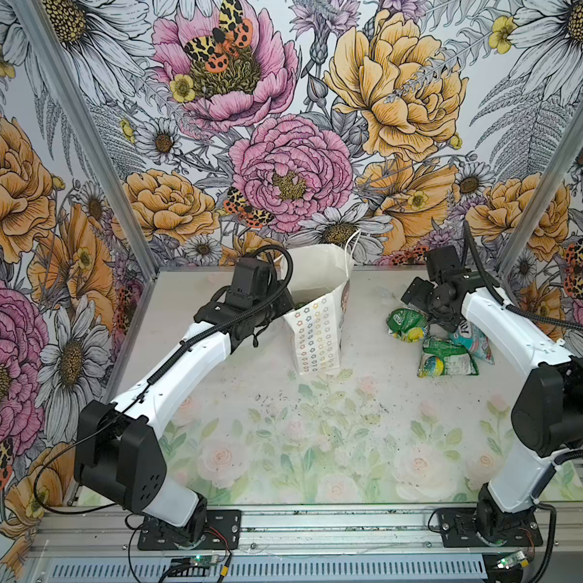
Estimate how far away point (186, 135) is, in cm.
93.2
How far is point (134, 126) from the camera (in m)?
0.912
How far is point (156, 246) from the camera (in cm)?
120.5
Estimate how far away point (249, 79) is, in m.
0.839
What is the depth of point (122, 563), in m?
0.718
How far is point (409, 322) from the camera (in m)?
1.025
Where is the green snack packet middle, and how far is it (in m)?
(457, 361), 0.955 m
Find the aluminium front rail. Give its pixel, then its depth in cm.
(282, 543), 74.7 cm
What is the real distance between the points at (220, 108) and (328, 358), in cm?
66.5
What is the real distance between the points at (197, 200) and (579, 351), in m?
1.107
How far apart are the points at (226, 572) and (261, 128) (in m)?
0.976
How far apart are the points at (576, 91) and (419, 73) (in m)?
0.377
